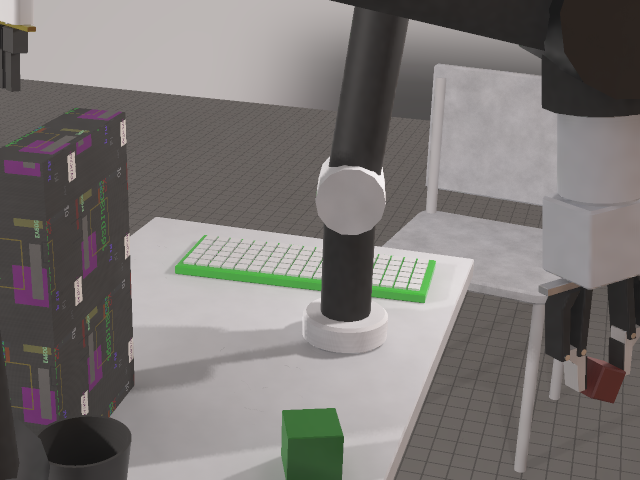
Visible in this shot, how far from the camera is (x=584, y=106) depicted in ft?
2.221

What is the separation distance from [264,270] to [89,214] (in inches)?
19.14

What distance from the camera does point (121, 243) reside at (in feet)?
3.613

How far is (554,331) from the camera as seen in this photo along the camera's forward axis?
2.442 ft

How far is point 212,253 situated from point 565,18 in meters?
0.958

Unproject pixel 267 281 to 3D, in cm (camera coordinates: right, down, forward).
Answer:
(-7.3, 5.8, 146.2)

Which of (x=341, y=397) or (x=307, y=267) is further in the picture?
(x=307, y=267)

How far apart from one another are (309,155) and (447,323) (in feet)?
11.492

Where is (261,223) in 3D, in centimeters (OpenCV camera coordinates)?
(-22.2, -6.3, 396.3)

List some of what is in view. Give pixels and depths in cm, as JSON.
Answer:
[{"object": "keyboard", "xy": [299, 267], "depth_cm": 148.5}, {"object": "cube", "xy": [312, 444], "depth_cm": 100.0}]

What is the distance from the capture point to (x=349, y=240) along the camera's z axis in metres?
1.243

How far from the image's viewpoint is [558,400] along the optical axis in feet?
9.101

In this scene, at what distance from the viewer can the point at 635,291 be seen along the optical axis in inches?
30.49

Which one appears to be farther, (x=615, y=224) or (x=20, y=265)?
(x=20, y=265)

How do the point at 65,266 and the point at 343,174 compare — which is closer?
the point at 65,266

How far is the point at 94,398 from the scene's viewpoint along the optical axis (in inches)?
42.26

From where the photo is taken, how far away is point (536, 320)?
2.309 meters

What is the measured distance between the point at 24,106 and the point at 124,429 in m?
4.866
